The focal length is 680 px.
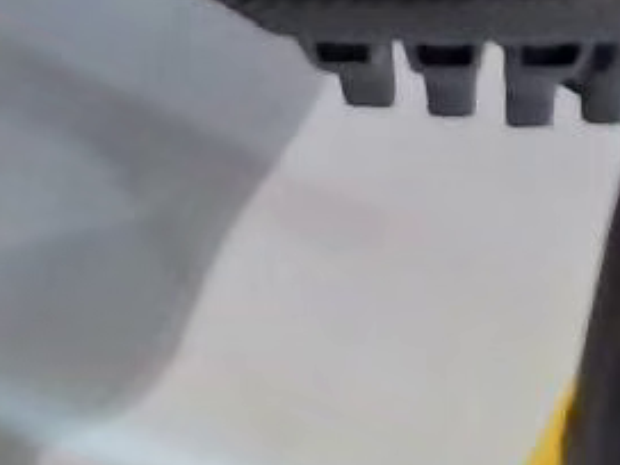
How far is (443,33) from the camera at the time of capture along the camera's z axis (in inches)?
2.59

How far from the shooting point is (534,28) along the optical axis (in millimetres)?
60

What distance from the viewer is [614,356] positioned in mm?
55

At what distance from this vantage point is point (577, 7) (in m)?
0.05
